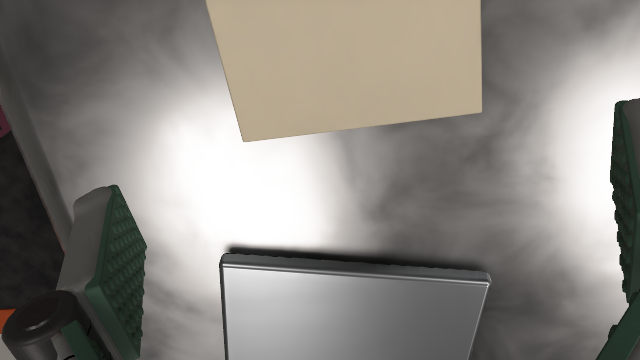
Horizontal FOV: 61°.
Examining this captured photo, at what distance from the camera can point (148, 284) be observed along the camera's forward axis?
366 mm

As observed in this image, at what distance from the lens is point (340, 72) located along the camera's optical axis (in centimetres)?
27.7

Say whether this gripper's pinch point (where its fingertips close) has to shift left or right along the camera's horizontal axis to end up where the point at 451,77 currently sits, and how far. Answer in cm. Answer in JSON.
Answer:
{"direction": "right", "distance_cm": 5.6}

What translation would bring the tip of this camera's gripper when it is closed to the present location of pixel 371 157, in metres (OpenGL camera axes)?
(0.018, 0.013, -0.148)

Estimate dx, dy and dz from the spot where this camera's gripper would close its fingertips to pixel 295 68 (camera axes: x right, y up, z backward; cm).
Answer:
(-2.3, 5.7, -11.9)

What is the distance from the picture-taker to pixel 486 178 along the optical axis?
1.014ft

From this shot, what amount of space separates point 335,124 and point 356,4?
0.210 ft

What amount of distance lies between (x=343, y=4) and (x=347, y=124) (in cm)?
6.3

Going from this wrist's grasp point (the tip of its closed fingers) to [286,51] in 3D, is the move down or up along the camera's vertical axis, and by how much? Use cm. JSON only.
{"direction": "up", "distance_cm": 6.4}

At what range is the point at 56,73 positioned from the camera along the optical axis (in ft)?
0.948

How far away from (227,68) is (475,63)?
0.125m

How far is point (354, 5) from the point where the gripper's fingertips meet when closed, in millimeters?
131

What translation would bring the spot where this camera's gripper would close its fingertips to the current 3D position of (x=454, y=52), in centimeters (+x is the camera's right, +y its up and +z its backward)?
(5.6, 6.3, -11.1)

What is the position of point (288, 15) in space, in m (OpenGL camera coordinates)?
(-0.015, 0.080, -0.264)

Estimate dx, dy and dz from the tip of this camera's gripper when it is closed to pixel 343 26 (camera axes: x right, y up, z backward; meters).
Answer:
(0.001, 0.075, -0.107)

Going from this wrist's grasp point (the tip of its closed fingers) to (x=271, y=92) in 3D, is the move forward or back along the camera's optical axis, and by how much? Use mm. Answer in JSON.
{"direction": "forward", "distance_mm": 127}

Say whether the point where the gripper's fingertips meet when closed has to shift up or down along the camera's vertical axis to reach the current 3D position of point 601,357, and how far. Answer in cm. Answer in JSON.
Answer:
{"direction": "down", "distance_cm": 2.6}

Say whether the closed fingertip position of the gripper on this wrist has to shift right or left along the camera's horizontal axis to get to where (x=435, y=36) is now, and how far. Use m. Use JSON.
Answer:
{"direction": "right", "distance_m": 0.046}

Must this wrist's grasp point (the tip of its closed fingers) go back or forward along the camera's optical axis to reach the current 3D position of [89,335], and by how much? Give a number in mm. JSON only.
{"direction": "back", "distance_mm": 40}

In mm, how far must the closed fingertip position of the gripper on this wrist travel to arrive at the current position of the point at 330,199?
165
